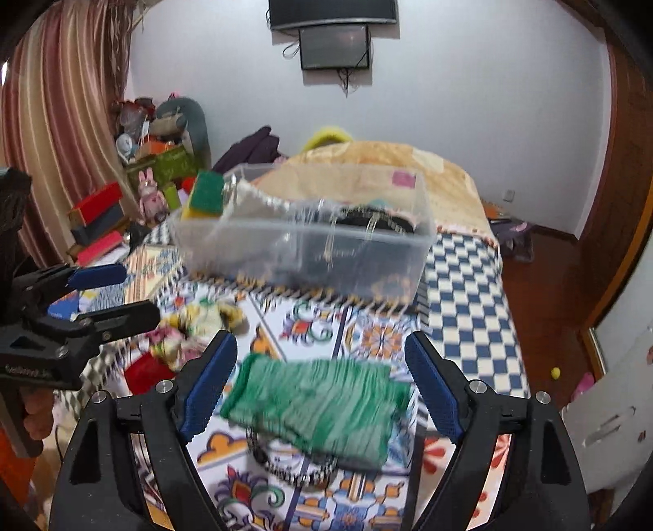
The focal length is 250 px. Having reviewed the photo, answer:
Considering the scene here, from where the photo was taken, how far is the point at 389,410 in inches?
5.02

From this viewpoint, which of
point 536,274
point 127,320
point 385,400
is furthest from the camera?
point 536,274

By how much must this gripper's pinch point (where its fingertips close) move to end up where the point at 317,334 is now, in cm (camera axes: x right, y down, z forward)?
(-0.2, 1.5, 7.3)

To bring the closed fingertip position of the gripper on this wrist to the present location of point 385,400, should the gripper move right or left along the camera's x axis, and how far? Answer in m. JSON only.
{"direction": "right", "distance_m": 0.038}

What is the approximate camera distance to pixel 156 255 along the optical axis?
0.318 meters

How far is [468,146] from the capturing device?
48.85 inches

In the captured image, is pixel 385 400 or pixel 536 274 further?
pixel 536 274

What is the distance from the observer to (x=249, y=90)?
128.8 centimetres

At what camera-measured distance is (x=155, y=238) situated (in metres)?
0.357

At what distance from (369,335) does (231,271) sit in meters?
0.153

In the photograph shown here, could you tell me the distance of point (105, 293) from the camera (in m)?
0.264

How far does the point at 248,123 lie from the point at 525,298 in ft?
6.510

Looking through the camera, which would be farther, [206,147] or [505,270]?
[206,147]

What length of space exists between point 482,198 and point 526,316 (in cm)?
89.4

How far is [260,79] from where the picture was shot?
4.021ft

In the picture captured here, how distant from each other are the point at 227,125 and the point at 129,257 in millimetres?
1548

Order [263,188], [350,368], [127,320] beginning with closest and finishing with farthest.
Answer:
[127,320] < [350,368] < [263,188]

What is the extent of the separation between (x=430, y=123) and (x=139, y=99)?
2.042m

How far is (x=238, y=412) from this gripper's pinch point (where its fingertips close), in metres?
0.078

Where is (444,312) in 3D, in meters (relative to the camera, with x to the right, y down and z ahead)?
(0.114, 0.037, 0.207)

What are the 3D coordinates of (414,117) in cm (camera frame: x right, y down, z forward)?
(57.0, -91.6, 122.4)

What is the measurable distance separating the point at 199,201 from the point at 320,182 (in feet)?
0.523

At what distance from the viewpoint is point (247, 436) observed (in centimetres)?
13.9

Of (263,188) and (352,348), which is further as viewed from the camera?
(263,188)

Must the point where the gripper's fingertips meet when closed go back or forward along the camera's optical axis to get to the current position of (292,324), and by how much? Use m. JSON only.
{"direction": "forward", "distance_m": 0.083}

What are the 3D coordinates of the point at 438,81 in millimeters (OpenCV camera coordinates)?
(693, -1095, 1028)

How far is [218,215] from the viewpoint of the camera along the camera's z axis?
23.6cm
